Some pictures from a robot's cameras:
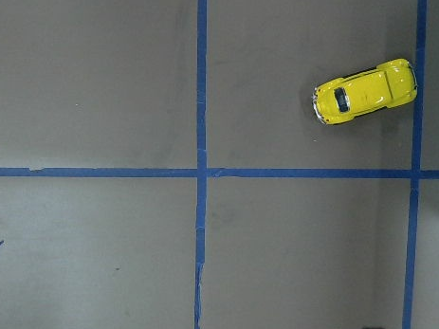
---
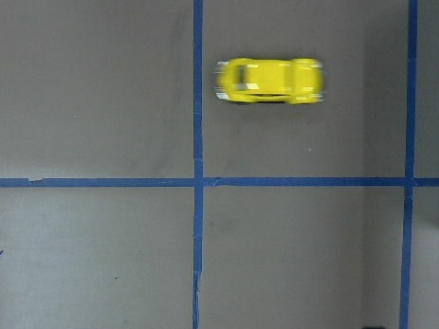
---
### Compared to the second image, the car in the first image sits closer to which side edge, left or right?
right

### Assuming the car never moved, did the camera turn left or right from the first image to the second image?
right

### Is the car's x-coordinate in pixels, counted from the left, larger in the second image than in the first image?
no

